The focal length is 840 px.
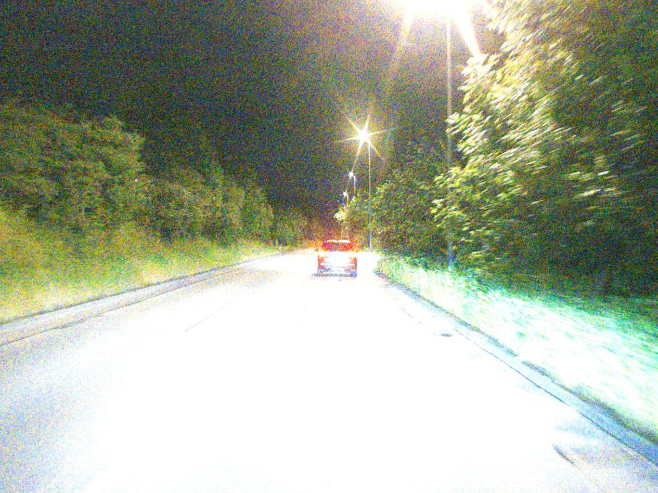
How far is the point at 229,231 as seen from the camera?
5285 centimetres

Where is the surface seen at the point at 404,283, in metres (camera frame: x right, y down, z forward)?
(2.45, 1.16, 27.17)

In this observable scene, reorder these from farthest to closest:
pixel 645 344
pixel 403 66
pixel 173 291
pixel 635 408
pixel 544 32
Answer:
pixel 403 66 → pixel 173 291 → pixel 544 32 → pixel 645 344 → pixel 635 408

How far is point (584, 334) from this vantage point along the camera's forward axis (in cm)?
878

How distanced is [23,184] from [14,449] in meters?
17.0

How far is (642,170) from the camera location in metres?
9.65

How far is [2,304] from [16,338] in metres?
1.42

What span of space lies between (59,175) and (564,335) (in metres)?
17.7

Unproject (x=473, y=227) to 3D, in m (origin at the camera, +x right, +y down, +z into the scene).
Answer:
(2.72, -0.34, 15.81)

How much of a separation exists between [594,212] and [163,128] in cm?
3678

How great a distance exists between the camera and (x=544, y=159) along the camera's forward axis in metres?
10.2

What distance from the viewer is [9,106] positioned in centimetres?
2339

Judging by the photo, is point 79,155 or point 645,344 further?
point 79,155

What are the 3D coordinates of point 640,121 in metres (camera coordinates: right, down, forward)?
(2.93, -1.12, 7.85)

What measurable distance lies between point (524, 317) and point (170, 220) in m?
27.6

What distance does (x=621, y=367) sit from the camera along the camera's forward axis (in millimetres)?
7306

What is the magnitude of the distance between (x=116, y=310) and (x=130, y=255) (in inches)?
277

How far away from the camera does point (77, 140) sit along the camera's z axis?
23.4 metres

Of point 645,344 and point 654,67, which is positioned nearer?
point 645,344

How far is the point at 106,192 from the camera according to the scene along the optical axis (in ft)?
82.0

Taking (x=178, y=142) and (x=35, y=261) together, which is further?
(x=178, y=142)

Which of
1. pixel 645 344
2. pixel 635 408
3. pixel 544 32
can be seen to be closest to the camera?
pixel 635 408

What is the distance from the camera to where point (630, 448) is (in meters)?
6.44
